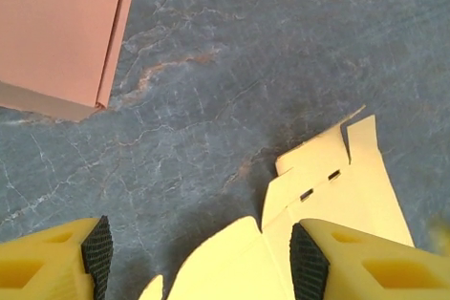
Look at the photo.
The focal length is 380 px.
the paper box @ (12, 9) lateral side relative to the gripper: Left.
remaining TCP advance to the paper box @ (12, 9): 0.13 meters.
